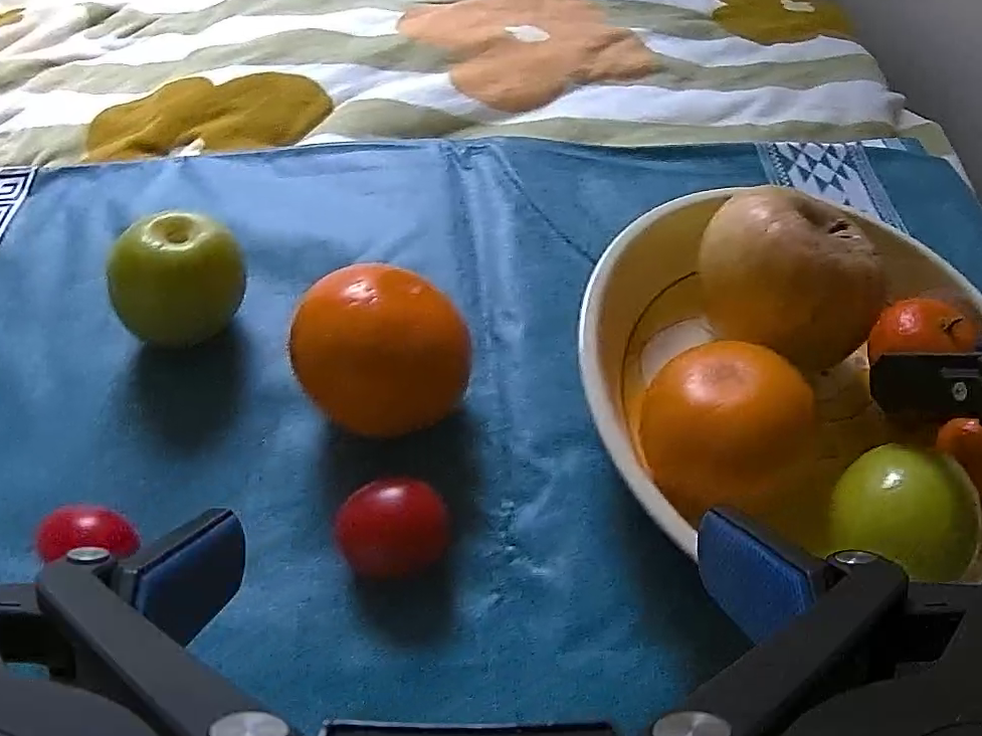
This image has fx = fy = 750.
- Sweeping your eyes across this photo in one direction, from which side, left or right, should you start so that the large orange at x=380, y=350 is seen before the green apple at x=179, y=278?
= right
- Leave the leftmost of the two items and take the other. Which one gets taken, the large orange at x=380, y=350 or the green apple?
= the large orange
